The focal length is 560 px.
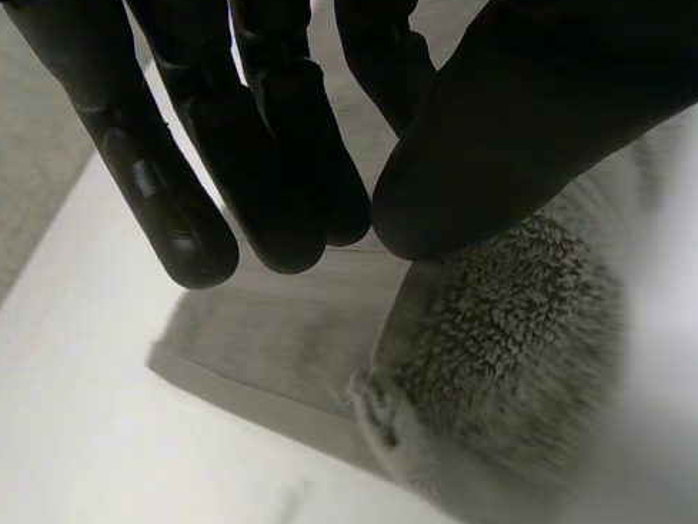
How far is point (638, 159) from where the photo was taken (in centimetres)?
22.3

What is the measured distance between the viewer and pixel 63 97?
67.1 cm

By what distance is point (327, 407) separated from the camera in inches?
10.68

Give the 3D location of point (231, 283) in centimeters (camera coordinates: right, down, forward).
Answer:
(-7.8, 1.4, 37.3)

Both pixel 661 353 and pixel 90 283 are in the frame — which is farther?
pixel 90 283

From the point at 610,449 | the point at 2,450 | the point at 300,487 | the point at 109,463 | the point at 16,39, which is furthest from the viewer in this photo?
the point at 16,39

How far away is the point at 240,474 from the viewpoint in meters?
0.29

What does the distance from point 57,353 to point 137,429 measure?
0.619 feet

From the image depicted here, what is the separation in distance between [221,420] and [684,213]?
25.1cm

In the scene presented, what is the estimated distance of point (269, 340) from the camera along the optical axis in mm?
321

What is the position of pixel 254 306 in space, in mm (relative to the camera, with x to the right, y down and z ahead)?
(-58, 27, 345)

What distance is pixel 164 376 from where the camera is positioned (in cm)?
37.6

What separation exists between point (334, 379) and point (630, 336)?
0.450ft

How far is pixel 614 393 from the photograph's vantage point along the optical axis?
0.626 feet

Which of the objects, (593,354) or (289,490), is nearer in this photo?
(593,354)

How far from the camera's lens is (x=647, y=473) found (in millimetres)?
175

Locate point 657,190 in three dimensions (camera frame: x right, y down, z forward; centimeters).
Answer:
(11.7, -2.7, 21.3)

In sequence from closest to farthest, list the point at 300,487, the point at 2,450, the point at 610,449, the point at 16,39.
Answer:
the point at 610,449, the point at 300,487, the point at 2,450, the point at 16,39

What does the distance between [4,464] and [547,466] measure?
1.571 ft

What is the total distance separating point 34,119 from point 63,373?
0.34m

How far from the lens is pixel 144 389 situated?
385 mm

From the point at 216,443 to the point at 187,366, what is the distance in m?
0.07

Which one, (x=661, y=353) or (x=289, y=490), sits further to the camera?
(x=289, y=490)
